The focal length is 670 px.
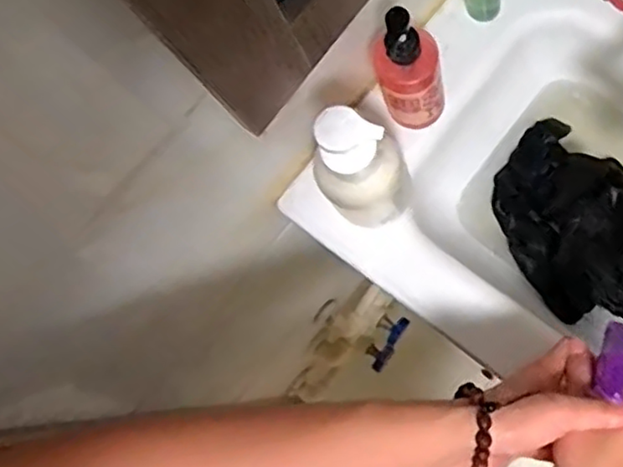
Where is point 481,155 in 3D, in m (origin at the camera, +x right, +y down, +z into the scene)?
(0.194, -0.089, 0.742)

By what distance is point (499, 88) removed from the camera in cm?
71.8

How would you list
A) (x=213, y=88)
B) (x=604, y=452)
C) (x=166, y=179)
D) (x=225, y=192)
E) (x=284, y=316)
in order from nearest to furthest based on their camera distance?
1. (x=213, y=88)
2. (x=604, y=452)
3. (x=166, y=179)
4. (x=225, y=192)
5. (x=284, y=316)

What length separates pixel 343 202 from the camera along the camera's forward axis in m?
0.584

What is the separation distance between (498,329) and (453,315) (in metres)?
0.048

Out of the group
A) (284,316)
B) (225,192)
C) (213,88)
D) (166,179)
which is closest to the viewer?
(213,88)

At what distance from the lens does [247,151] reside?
61.7 cm

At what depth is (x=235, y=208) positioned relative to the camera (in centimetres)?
67.2

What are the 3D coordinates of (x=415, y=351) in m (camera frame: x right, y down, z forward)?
(0.204, 0.224, 1.306)

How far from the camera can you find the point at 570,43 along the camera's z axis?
0.717 metres

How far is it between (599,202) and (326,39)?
0.377 m

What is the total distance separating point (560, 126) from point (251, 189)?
1.191 ft

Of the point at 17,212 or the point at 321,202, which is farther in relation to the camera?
the point at 321,202

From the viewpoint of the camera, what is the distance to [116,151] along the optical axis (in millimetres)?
498

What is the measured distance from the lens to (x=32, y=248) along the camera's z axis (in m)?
0.501

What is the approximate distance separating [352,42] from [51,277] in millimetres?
319

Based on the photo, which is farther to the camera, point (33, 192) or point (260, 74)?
point (33, 192)

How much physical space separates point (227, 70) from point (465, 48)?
397 millimetres

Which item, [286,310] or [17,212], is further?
[286,310]

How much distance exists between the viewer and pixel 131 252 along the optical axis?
0.586 m

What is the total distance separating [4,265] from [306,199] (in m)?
0.273

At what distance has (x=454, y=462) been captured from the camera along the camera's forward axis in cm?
47.0

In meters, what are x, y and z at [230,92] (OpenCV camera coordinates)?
(-0.045, -0.083, 0.400)
